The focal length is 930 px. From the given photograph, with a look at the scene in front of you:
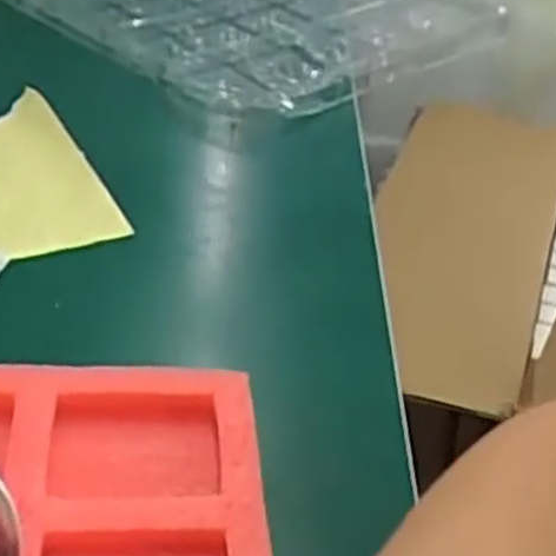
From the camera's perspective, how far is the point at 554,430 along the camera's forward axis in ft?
1.103

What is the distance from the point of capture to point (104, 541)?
315 mm

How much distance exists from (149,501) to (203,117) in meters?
0.371

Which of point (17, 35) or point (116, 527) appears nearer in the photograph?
point (116, 527)

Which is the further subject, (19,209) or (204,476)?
(19,209)

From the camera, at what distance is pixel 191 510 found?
32.3cm

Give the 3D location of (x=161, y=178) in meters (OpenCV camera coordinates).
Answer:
(-0.071, -0.060, 0.567)

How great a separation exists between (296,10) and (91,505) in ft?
1.812

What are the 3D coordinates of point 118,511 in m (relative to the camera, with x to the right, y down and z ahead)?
(-0.056, 0.082, 0.319)

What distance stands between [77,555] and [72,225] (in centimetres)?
22.8

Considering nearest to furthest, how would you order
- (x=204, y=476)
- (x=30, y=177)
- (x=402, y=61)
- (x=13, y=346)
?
(x=204, y=476) < (x=13, y=346) < (x=30, y=177) < (x=402, y=61)

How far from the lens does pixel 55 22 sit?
2.402 ft

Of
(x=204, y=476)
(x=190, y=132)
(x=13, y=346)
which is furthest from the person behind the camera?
(x=190, y=132)

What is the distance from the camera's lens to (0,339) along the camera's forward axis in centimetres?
47.0

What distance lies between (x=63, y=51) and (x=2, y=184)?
21.1 cm

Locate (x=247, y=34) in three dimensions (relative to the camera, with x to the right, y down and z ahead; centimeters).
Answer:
(-2.4, -18.4, 72.3)

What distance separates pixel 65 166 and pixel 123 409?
0.697ft

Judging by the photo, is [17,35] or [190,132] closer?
[190,132]

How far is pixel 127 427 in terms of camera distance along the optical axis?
1.212 ft

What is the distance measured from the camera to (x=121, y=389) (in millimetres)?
371

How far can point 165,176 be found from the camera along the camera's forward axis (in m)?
0.568

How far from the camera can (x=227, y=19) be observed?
0.768m

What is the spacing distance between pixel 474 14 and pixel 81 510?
1.839 feet
